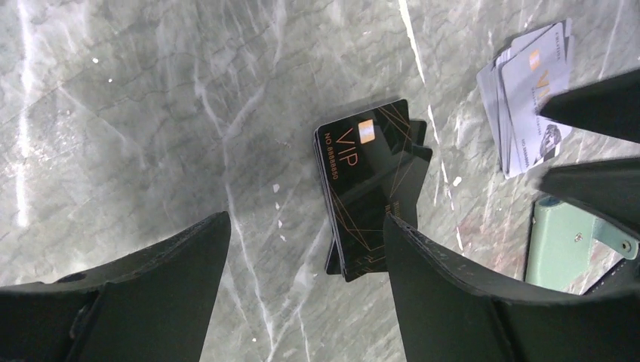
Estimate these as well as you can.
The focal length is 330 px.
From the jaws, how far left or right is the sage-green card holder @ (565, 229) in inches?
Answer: Close to 8.6 inches to the right.
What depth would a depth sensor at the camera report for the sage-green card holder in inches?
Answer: 10.9 inches or so.
